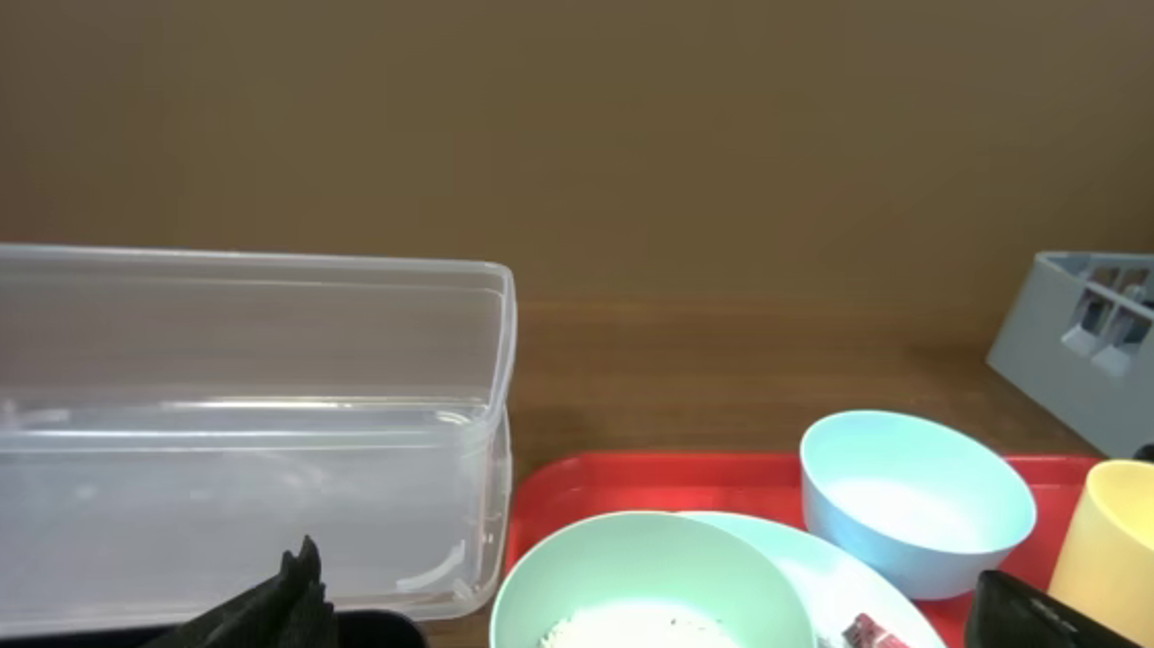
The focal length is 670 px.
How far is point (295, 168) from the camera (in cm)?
52.4
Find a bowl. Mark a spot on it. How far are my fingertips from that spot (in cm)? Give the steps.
Where the fingertips would meet: pixel (643, 605), depth ≈ 9.5 cm
Bowl: pixel (919, 501), depth ≈ 39.6 cm
Forward = object depth - fingertip depth = 39.6 - 9.5 = 30.1 cm
Right of the fingertips ≈ 16.2 cm
Down from the fingertips ≈ 4.5 cm
Total distance = √(forward² + right² + down²) = √(30.1² + 16.2² + 4.5²) = 34.5 cm
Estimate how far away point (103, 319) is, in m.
0.385
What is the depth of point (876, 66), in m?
0.563
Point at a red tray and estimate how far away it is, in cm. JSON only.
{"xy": [596, 483], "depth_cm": 38.4}
